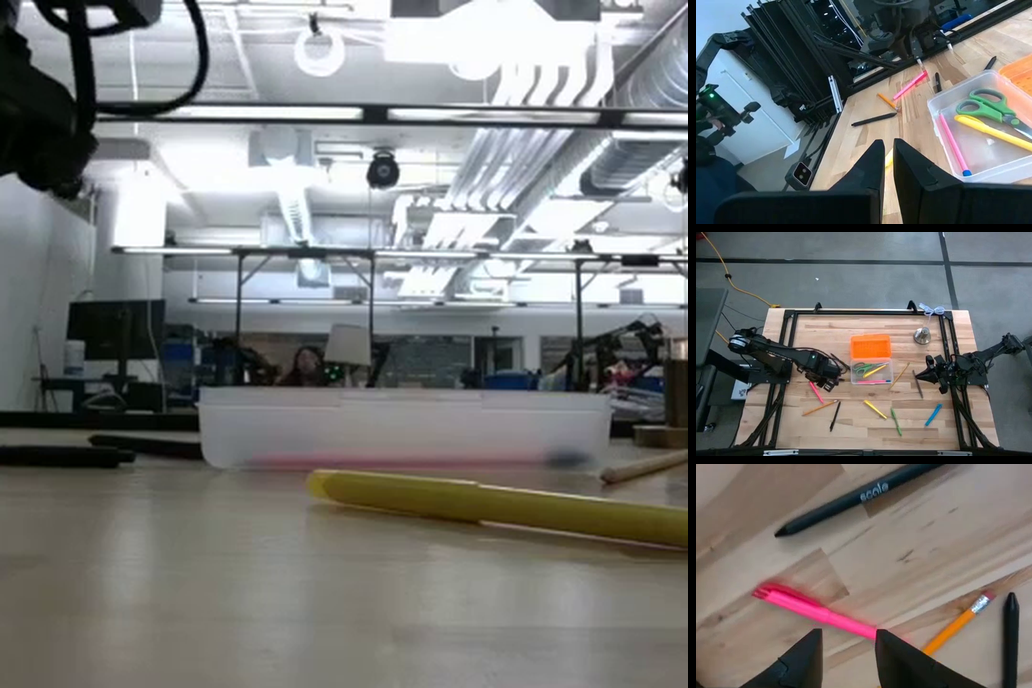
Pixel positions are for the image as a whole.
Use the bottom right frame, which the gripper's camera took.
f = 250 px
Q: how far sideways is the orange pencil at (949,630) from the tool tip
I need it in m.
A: right 0.087 metres
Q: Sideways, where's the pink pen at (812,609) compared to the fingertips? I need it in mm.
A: left 24 millimetres
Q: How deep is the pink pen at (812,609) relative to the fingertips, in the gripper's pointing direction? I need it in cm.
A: 8.4 centimetres
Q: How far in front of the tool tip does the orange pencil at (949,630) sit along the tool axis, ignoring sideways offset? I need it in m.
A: 0.084 metres
